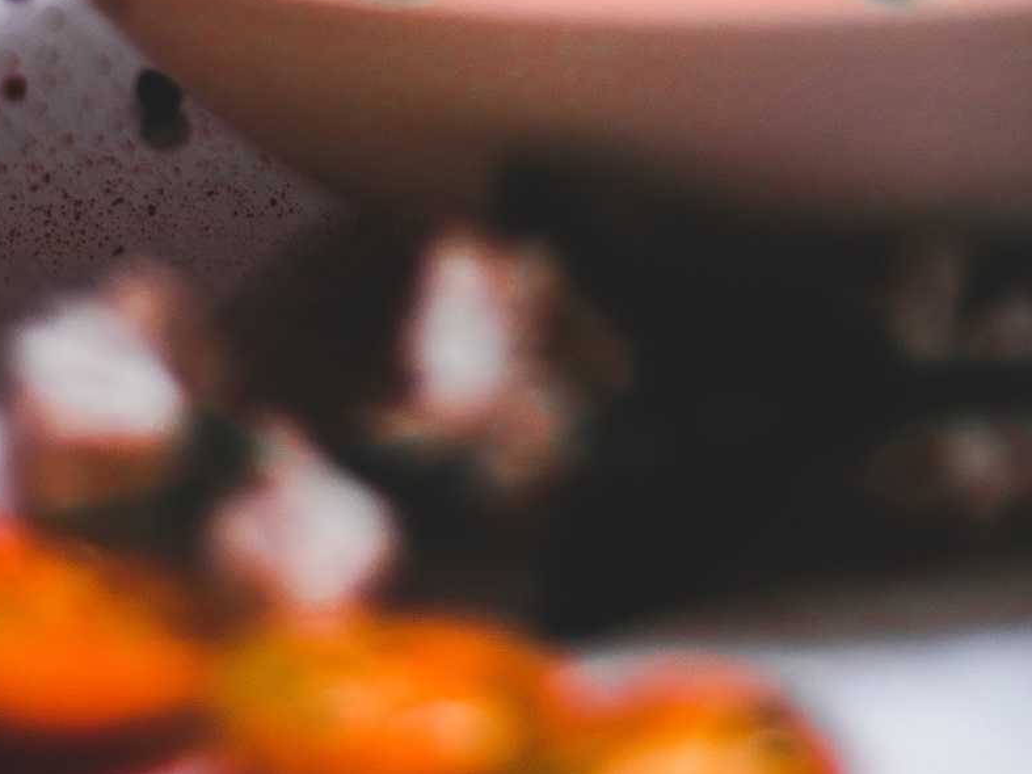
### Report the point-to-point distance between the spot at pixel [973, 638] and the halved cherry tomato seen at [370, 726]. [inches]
Approx. 2.3 inches

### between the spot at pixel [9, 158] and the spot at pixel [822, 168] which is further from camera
The spot at pixel [9, 158]

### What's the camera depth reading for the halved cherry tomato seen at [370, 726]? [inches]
Approx. 10.5 inches

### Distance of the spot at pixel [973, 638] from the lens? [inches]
Approx. 11.1 inches

